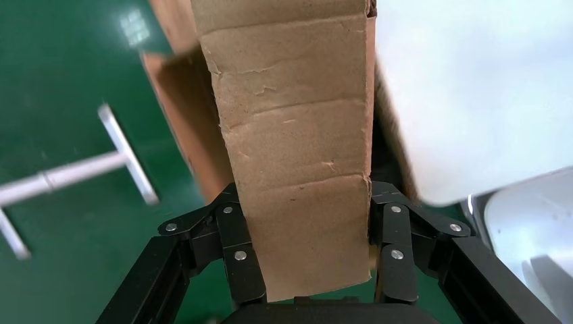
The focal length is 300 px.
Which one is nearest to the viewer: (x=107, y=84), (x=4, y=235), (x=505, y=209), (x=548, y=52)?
(x=548, y=52)

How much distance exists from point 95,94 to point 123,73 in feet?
0.569

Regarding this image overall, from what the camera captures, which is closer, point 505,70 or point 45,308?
point 505,70

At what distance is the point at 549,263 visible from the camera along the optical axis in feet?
2.754

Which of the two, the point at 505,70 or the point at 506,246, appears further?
the point at 506,246

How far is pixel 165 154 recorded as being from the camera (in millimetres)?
1330

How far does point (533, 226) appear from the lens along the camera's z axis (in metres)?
0.873

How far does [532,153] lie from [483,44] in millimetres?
222

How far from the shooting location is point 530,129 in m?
0.520

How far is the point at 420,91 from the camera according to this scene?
52.7cm

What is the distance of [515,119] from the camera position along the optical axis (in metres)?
0.519

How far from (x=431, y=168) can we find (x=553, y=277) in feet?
1.930

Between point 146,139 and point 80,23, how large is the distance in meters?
0.497

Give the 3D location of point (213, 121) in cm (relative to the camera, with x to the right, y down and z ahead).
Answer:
(-13.3, -8.1, 53.3)

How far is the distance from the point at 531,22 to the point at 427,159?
0.266m

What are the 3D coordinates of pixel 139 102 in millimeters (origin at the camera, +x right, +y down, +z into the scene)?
(-618, -265, 1224)

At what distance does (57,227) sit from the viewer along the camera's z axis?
1594 millimetres

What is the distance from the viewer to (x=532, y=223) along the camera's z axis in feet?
2.860

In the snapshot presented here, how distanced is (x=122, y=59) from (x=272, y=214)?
128.9cm

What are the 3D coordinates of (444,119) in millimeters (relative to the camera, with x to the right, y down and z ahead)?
(290, -84, 539)

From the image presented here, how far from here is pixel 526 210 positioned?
2.835 ft

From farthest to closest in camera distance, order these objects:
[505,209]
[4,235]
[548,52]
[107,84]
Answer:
[4,235], [107,84], [505,209], [548,52]
